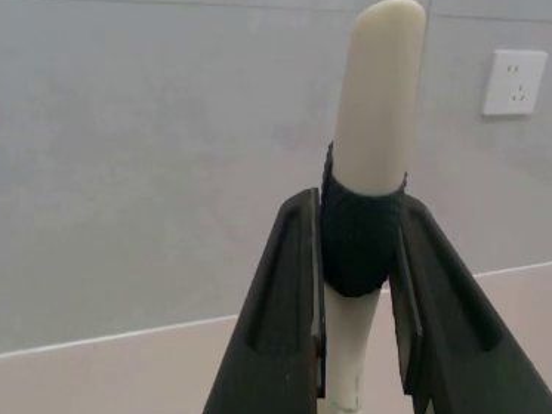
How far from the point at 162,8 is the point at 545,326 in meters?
0.616

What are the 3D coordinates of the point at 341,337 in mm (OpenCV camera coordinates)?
(15, 30, 107)

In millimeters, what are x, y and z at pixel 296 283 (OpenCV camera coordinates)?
(4, 14, 84)

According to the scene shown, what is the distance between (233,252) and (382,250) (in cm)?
51.0

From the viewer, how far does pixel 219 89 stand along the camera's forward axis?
0.509 metres

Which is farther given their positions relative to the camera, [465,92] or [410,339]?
[465,92]

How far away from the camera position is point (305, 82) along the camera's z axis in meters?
0.532

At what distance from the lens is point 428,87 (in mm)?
578

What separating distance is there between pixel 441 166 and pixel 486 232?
0.163m

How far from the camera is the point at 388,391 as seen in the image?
50.4cm

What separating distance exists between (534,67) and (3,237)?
2.139 feet

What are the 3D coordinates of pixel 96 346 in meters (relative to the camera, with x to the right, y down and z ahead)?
(-0.200, 0.158, 0.548)

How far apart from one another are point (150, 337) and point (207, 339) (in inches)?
2.61

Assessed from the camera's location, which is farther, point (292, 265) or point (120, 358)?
point (120, 358)

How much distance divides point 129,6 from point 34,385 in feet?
1.245

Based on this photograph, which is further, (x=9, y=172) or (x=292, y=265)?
(x=9, y=172)

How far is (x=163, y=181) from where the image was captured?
1.744ft

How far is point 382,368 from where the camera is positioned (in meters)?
0.536

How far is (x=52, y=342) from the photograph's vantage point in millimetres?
564

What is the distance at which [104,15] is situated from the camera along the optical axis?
451 mm

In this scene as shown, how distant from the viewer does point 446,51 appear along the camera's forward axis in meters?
0.563
